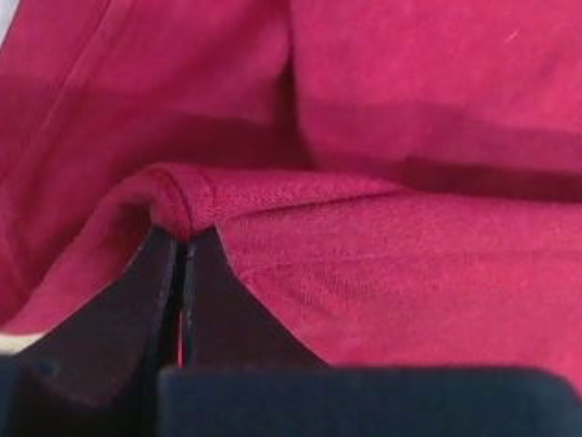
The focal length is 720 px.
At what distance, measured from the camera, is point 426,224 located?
0.216 m

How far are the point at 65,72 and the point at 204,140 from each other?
42 millimetres

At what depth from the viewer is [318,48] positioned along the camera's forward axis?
0.633 ft

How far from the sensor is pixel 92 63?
0.586 ft

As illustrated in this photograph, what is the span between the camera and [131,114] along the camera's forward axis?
18.8 cm

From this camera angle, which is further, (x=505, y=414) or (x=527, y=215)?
(x=527, y=215)

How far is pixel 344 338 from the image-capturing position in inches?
9.32

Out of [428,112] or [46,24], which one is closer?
[46,24]

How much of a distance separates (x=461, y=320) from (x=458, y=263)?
2.5 cm

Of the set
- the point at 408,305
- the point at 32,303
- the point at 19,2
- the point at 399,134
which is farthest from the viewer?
the point at 408,305

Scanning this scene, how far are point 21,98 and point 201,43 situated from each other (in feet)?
0.162

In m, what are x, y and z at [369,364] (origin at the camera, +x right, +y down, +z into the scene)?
(0.025, 0.047, 0.245)

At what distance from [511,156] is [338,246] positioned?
6.2 cm

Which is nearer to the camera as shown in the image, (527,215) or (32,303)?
(32,303)

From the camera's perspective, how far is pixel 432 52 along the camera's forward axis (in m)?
0.204

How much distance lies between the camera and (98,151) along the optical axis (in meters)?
0.189

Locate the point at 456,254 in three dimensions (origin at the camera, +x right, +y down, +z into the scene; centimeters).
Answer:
(5.0, 1.0, 22.7)

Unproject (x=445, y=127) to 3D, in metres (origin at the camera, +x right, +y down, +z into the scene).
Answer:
(0.045, -0.027, 0.216)

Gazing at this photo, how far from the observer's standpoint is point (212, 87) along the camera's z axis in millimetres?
190

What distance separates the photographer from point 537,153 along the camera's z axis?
0.747 feet

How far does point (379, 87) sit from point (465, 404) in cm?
17.6

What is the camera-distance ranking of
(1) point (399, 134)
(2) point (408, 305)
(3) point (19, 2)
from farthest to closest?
(2) point (408, 305), (1) point (399, 134), (3) point (19, 2)

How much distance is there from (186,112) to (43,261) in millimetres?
57
